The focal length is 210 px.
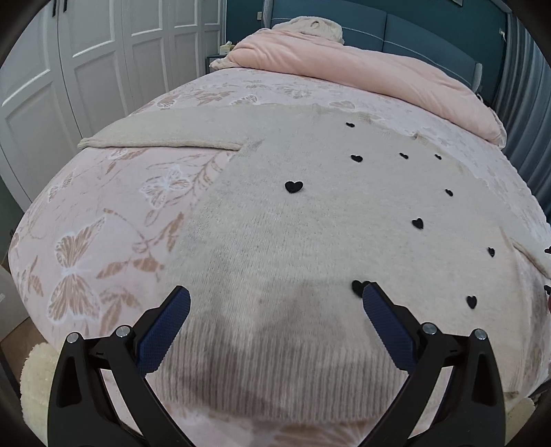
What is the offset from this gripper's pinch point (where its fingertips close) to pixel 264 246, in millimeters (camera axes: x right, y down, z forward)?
(-8, -16, 48)

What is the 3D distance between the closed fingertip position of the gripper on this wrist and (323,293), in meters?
0.050

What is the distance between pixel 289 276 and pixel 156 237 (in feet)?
0.432

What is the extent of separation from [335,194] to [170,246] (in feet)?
0.593

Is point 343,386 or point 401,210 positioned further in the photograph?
point 401,210

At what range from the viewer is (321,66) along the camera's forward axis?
2.156ft

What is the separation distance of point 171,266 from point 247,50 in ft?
3.124

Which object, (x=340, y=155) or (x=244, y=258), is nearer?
(x=244, y=258)

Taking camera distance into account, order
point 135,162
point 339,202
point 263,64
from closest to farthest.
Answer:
point 339,202, point 135,162, point 263,64

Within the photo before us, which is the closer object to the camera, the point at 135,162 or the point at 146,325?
the point at 146,325

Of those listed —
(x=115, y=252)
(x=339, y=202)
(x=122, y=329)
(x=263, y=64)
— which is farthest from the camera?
(x=263, y=64)

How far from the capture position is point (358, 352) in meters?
0.127

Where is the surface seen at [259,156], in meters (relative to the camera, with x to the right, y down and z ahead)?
(-0.020, -0.085, 0.261)

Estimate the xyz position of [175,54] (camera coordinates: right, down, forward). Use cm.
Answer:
(-68.0, -115.4, 97.8)

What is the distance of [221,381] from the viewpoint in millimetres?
108

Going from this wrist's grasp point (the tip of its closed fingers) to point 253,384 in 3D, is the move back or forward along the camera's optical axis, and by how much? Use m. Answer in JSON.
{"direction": "back", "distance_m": 0.021}

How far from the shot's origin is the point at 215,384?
0.346 feet

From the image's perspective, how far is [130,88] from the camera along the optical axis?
0.788 meters

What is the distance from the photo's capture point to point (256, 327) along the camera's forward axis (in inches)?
5.38

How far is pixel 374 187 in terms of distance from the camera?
9.76 inches

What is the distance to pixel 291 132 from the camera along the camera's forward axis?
0.318 meters

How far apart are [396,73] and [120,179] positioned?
3.438 ft

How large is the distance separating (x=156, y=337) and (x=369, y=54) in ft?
3.868

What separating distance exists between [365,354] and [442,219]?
8.42 inches

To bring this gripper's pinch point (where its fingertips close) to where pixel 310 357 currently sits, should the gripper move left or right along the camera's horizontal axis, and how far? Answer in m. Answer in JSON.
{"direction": "right", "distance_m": 0.025}

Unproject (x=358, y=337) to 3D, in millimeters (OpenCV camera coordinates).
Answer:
(63, 86, 134)

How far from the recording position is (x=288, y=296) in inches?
5.99
